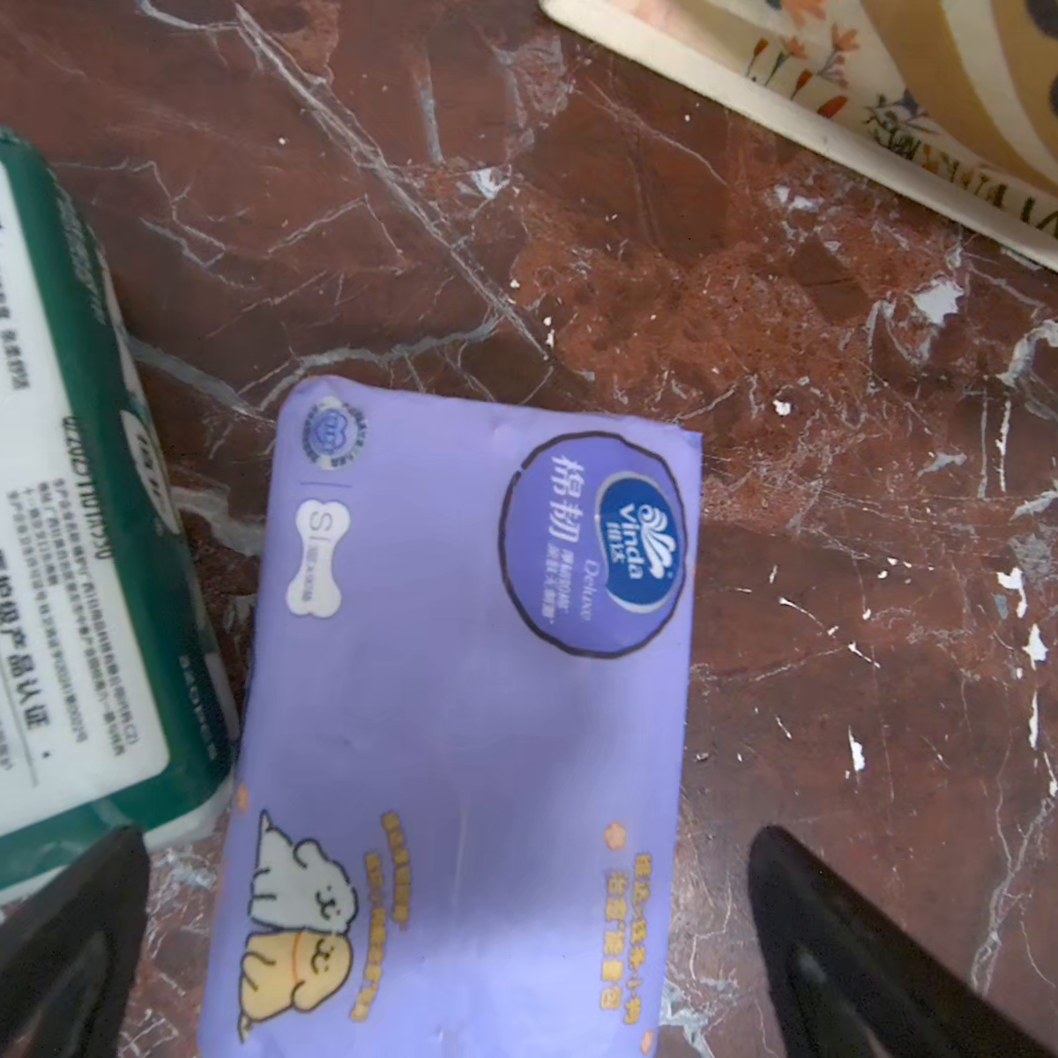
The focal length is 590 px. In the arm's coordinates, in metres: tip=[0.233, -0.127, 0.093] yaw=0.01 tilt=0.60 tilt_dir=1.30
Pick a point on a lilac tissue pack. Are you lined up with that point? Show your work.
Lilac tissue pack: at (442, 909)
Spot straight below the gripper: (432, 811)
Gap right in the image: about 0.002 m
Gap up in the image: about -0.017 m
Image right, in the arm's axes = (cos(yaw), sin(yaw)) = (cos(0.01), sin(0.01)) = (1.000, 0.010)
Image up, in the arm's axes = (-sin(yaw), cos(yaw)) = (-0.010, 1.000)
Move = gap right * image right + gap up * image up = 0.002 * (1.000, 0.010) + (-0.017) * (-0.010, 1.000) = (0.002, -0.017) m
Goal = tip + move = (0.233, -0.127) + (0.002, -0.017) = (0.235, -0.144) m
Distance to move = sqrt(0.002^2 + (-0.017)^2) = 0.017 m
Lined up (within 0.02 m)? 0.017 < 0.02, so yes
